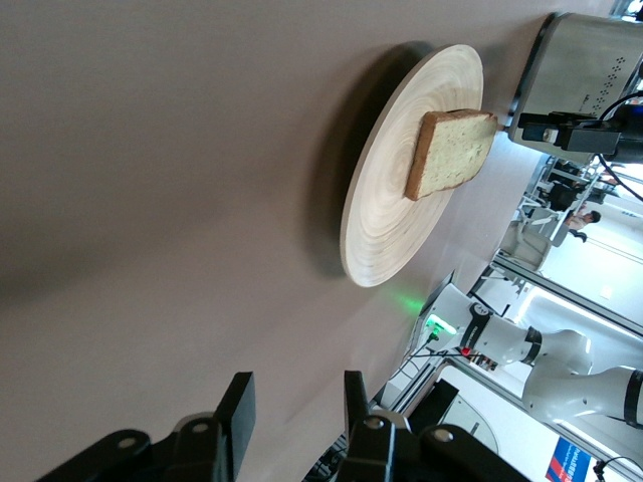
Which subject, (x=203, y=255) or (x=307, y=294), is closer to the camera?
(x=203, y=255)

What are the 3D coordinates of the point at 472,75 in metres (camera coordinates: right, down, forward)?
(0.172, -0.197, 0.449)

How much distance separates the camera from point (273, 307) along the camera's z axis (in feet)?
1.403

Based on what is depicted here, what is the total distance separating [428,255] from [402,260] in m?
0.248

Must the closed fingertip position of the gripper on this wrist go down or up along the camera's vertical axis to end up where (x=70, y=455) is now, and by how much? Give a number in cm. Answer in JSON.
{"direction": "down", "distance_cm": 9.8}

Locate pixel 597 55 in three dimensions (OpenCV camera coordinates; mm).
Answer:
(468, -326, 663)

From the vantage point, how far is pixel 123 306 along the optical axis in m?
0.270

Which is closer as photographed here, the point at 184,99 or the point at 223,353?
the point at 184,99

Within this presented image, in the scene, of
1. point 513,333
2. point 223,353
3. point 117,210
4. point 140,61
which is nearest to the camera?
point 140,61

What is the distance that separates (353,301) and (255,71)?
40.4cm

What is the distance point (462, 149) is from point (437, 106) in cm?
8.2

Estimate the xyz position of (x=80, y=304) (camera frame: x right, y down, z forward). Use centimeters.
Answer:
(-15.4, 3.8, 24.4)

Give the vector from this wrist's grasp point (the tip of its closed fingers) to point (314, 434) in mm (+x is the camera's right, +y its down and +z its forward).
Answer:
(-9, 308, 595)

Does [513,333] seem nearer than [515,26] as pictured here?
No

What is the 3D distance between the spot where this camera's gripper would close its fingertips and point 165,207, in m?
0.161

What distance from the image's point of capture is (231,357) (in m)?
0.409

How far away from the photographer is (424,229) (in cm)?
60.9

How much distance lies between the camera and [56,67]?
0.179 meters

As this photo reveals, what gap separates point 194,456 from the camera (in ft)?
0.332

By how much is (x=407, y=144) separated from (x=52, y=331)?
36.3 cm

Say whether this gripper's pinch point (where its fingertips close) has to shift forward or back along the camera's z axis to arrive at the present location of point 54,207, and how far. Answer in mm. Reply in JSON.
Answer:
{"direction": "forward", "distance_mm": 42}

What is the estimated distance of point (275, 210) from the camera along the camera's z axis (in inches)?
13.88

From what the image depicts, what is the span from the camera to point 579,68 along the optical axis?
68.4cm

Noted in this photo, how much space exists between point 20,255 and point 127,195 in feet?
0.205

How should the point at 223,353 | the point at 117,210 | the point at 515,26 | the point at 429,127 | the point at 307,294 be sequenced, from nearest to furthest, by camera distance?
1. the point at 117,210
2. the point at 223,353
3. the point at 429,127
4. the point at 307,294
5. the point at 515,26

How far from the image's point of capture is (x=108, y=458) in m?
0.101

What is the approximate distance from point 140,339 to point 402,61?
35.5 centimetres
